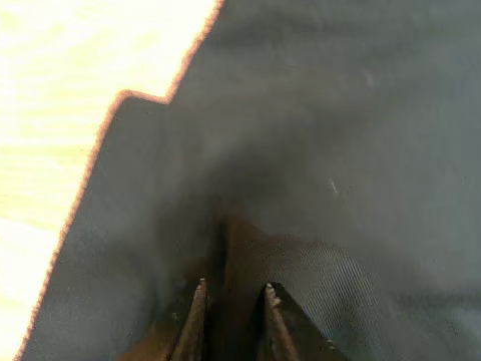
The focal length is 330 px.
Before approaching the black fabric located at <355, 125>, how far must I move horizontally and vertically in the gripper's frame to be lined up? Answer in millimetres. right 65mm and up 21mm
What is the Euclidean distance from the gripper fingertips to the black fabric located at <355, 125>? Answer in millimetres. ~122mm
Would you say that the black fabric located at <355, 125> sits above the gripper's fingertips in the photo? yes
